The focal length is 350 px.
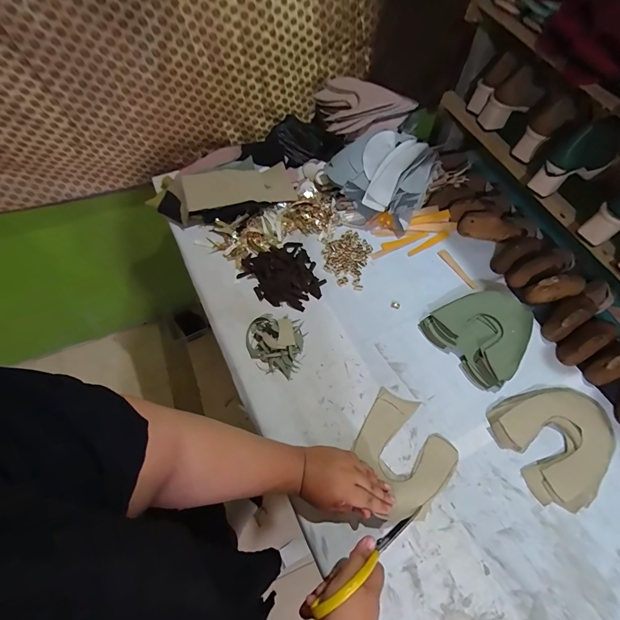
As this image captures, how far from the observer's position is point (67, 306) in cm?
135.2

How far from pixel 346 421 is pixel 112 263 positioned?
3.608ft

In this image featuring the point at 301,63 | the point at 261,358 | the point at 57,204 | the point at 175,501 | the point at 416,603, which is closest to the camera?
the point at 175,501

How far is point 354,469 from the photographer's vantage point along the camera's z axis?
1.642 ft

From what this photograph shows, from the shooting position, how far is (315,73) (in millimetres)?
867

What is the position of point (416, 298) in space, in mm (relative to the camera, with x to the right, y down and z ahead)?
(219, -24, 710)

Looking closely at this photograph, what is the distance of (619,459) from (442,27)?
3.588 ft

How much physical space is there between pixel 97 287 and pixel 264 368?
1.048 m

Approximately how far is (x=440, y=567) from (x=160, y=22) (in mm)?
1067

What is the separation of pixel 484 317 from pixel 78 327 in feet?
5.008

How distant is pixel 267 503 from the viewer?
120.8cm

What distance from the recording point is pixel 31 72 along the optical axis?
0.684m

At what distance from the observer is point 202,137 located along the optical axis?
0.916 metres

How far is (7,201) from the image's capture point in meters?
0.882

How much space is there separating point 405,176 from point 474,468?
58.5 cm

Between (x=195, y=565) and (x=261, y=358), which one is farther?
(x=261, y=358)

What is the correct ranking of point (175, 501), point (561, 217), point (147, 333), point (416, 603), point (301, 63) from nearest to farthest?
1. point (175, 501)
2. point (416, 603)
3. point (561, 217)
4. point (301, 63)
5. point (147, 333)

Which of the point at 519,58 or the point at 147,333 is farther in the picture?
the point at 147,333

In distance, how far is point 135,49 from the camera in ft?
2.307

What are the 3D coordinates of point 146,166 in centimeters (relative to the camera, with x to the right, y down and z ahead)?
(-44.7, -39.1, 94.2)

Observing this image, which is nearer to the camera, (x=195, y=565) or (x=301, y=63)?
(x=195, y=565)

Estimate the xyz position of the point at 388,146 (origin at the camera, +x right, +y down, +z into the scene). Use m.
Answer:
(0.176, -0.370, 0.780)

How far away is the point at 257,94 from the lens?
853mm
